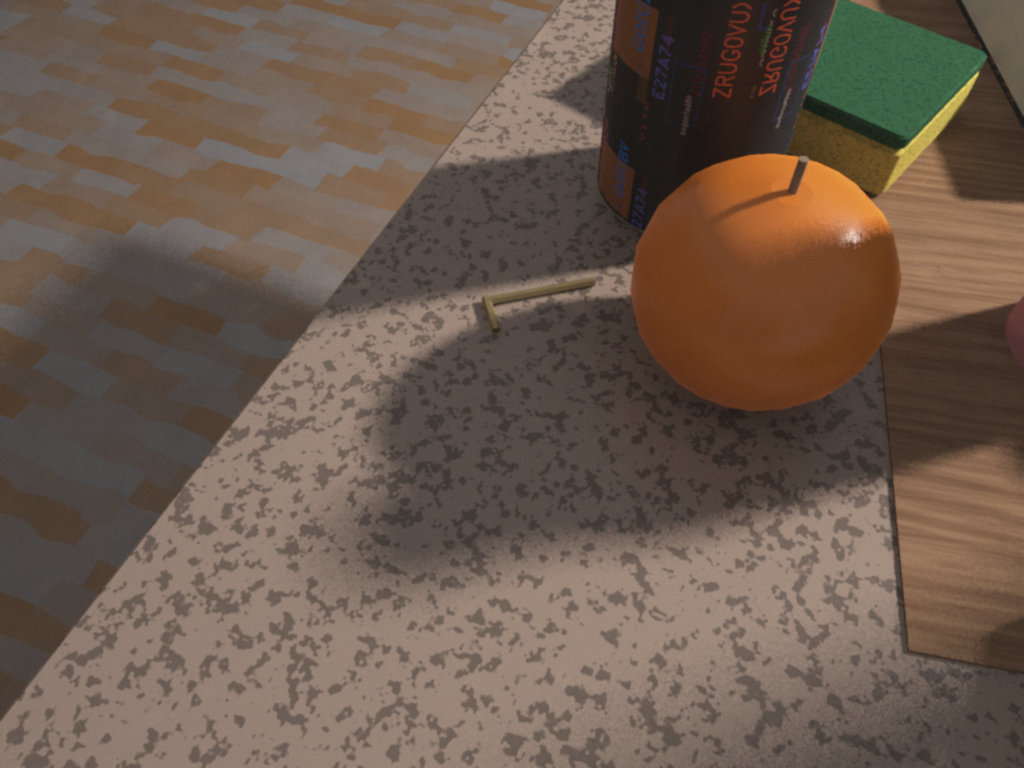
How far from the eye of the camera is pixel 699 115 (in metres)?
0.245

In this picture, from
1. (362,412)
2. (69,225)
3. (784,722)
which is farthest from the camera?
(69,225)

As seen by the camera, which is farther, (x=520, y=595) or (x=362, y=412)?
(x=362, y=412)

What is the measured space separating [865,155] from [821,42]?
0.229 feet

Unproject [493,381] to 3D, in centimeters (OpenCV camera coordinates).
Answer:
(-0.6, -0.1, 25.5)

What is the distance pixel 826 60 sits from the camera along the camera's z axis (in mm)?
312

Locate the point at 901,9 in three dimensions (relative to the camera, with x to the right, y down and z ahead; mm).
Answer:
(189, -182, 388)

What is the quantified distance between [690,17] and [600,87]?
0.430ft

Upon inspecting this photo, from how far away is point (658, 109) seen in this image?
0.250m

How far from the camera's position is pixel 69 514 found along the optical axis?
1.047m

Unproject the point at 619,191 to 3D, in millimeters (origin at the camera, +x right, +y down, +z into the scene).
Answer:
(38, -69, 286)

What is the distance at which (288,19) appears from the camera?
1776 mm

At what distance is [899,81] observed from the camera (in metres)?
0.304

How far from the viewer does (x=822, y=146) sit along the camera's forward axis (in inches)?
12.06

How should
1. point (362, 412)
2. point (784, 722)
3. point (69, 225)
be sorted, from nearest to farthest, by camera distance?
1. point (784, 722)
2. point (362, 412)
3. point (69, 225)

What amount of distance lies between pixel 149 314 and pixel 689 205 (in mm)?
1211

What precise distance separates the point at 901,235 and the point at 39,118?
5.634 feet

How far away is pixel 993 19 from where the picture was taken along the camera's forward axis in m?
0.361

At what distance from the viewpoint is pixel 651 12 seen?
0.756ft

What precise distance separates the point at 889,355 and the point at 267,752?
0.216 m

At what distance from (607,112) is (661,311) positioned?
9.5 centimetres

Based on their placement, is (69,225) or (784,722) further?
(69,225)

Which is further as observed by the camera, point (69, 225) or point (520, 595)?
point (69, 225)
